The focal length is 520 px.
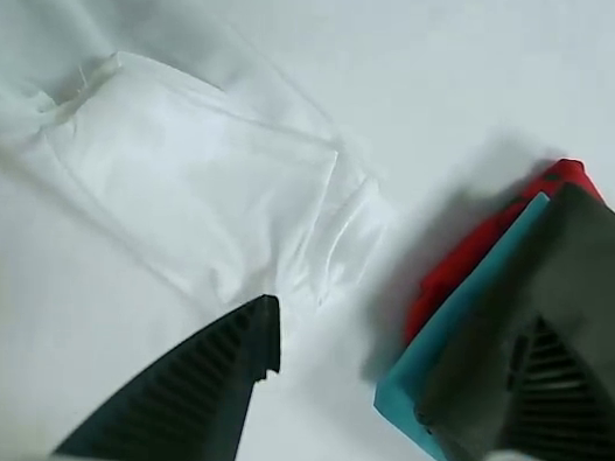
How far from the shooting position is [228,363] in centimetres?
10.7

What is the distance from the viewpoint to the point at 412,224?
0.919 feet

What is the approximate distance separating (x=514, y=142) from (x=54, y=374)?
26.2cm

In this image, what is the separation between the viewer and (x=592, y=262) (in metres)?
0.238

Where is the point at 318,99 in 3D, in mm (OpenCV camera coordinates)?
(5, -66, 267)

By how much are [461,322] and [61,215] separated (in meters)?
0.191

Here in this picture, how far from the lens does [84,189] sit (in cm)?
24.5

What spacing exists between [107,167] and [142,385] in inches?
6.78

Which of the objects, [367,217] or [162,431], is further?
[367,217]

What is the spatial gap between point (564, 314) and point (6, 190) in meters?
0.253

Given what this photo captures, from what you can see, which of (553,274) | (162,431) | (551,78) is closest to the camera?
(162,431)

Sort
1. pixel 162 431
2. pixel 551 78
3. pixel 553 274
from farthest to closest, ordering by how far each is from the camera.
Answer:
pixel 551 78, pixel 553 274, pixel 162 431

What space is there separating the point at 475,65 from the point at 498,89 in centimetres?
1.8

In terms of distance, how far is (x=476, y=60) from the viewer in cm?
28.5

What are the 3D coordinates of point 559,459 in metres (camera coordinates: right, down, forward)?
(0.039, 0.035, 0.081)

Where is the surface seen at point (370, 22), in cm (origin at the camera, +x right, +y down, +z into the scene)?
(3.2, -10.6, 27.1)

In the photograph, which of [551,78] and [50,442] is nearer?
[50,442]

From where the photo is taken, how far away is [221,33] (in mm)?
256

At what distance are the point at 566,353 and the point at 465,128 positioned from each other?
198 mm

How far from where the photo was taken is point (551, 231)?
0.240m

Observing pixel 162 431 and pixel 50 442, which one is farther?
pixel 50 442

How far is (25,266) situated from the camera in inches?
9.44

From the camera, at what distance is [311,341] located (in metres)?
0.270
